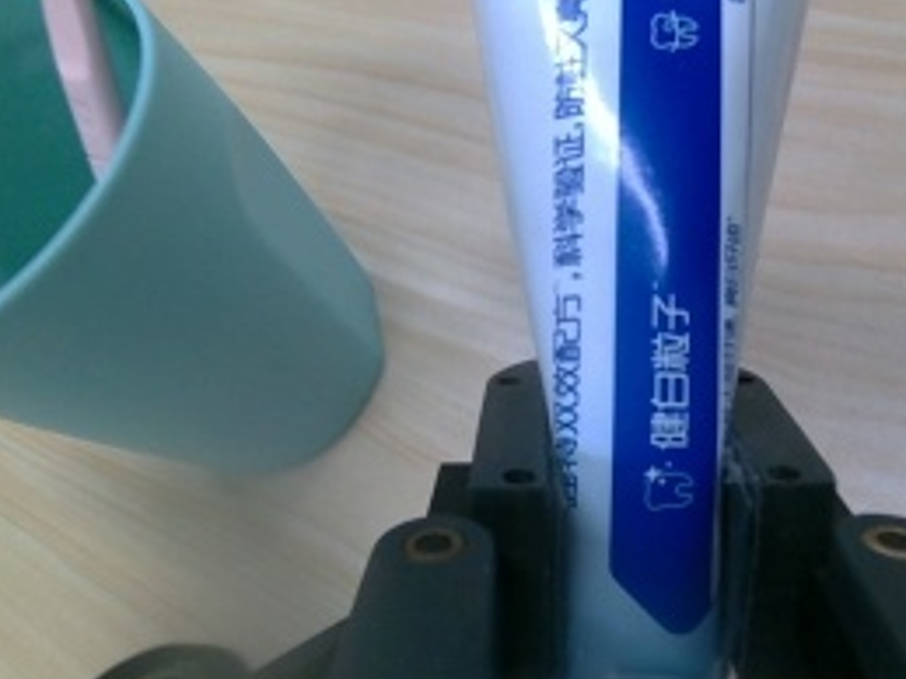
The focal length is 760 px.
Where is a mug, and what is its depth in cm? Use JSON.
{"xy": [75, 257], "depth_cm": 11.8}
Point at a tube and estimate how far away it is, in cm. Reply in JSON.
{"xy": [645, 257], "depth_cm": 7.7}
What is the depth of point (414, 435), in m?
0.202
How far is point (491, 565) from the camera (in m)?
0.067
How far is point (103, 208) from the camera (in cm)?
11.8
